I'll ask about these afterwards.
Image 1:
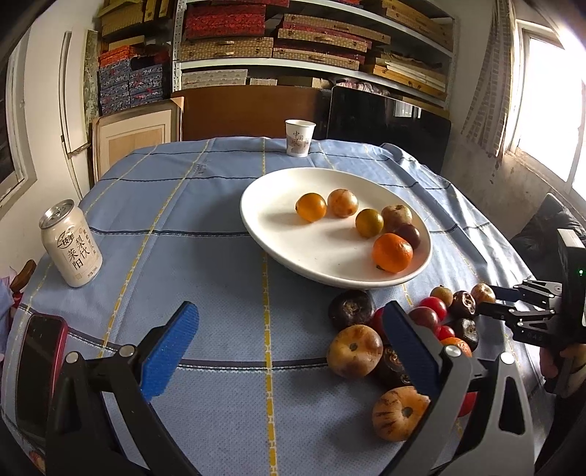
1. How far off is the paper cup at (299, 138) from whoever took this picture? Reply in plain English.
49.1 cm, roughly.
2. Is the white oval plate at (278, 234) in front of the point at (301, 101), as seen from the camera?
Yes
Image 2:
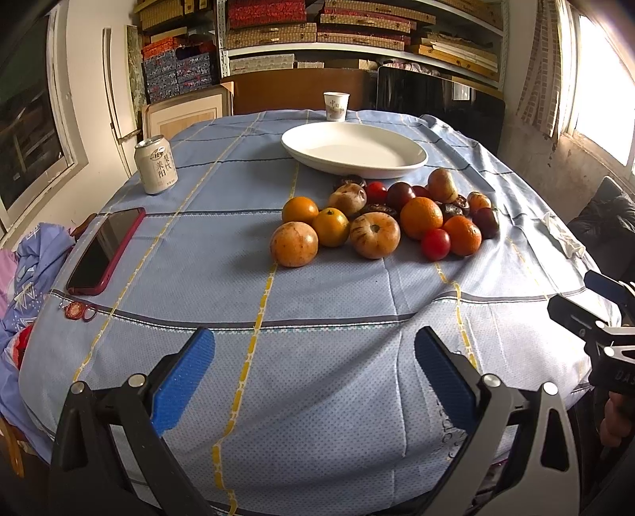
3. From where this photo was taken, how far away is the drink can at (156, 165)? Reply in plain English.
I'd say 30.5 cm.
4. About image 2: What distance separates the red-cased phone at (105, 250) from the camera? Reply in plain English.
Its depth is about 23.3 cm.
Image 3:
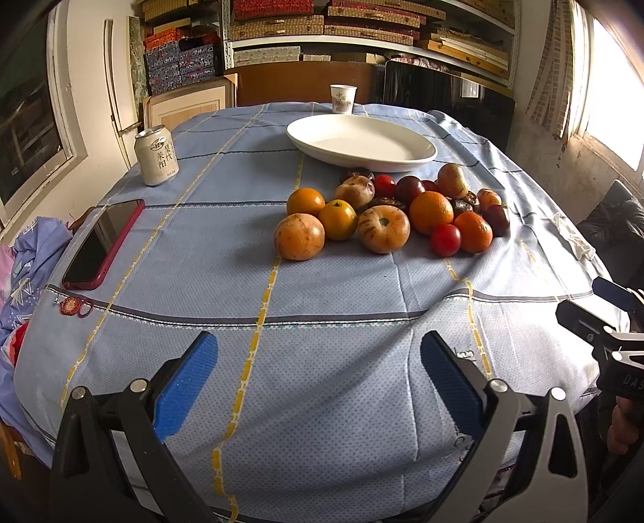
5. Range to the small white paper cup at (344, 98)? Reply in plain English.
Maybe 55.8 cm.
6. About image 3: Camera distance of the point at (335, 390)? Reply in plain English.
Maybe 11.9 cm.
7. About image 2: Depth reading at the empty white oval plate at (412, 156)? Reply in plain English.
Somewhere near 39.2 cm.
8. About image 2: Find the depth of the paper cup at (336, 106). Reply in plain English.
57.9 cm.
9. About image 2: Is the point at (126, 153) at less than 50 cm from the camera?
No
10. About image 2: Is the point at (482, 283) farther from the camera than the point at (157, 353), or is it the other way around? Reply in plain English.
I think the point at (482, 283).
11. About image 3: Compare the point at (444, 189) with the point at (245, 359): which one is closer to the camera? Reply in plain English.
The point at (245, 359) sits closer.
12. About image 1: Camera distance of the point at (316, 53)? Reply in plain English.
The depth is 97.2 cm.
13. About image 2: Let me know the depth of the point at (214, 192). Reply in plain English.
32.9 cm or so.
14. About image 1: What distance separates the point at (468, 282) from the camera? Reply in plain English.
I'd say 25.0 cm.
